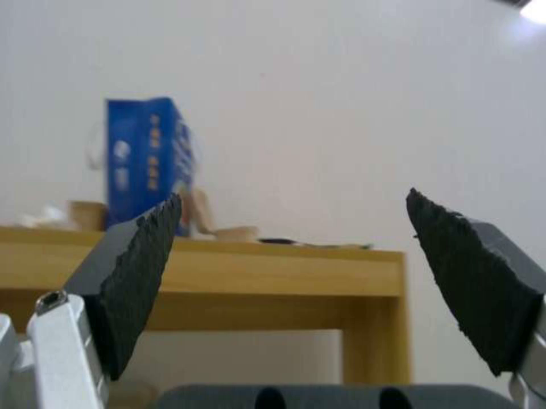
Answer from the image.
Q: hey which is further back, the tall blue cardboard box at (x=147, y=162) or the spot at (x=282, y=154)
A: the spot at (x=282, y=154)
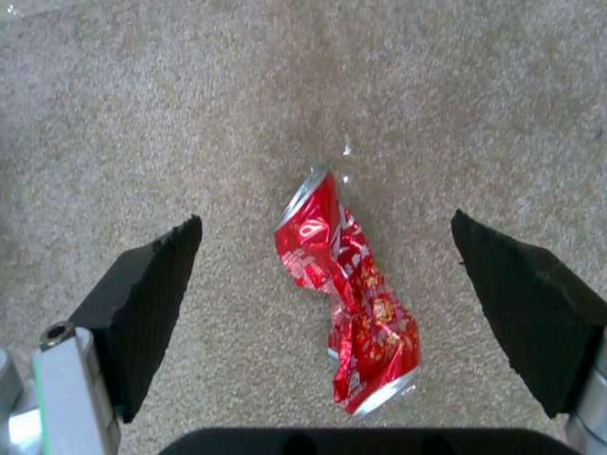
Q: hey which is further back, the spot at (x=548, y=136) or the spot at (x=145, y=256)
A: the spot at (x=548, y=136)
